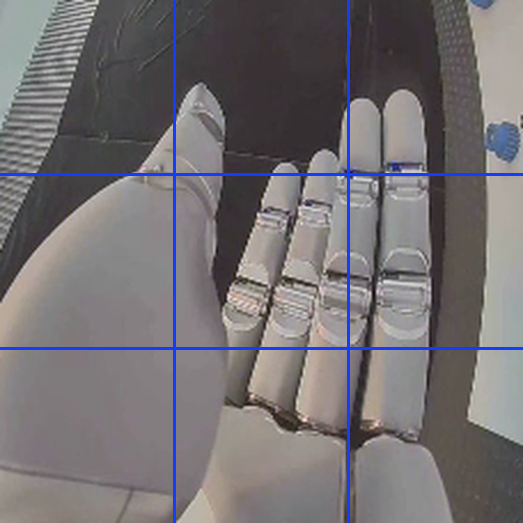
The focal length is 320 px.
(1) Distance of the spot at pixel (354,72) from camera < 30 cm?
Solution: no
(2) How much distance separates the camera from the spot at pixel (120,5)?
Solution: 97.2 cm
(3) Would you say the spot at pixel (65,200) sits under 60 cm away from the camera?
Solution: no
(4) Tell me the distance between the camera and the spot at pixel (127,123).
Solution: 89.3 cm
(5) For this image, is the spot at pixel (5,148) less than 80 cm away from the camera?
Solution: no
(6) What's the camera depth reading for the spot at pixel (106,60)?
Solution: 94.3 cm
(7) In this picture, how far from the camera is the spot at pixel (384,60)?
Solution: 78.0 cm
